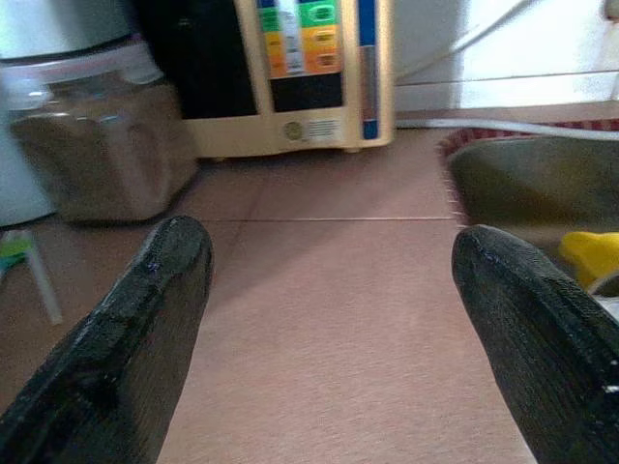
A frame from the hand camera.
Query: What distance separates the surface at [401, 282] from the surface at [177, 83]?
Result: roughly 28.2 centimetres
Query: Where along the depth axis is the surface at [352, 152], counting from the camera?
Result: roughly 42.6 centimetres
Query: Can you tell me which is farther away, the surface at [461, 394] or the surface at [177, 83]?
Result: the surface at [177, 83]
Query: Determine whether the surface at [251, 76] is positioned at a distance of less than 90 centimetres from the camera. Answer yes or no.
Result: yes
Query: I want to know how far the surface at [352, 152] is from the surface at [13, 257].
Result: roughly 32.9 centimetres
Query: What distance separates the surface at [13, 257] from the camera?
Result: roughly 31.9 centimetres
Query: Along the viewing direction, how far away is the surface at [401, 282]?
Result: roughly 26.2 centimetres
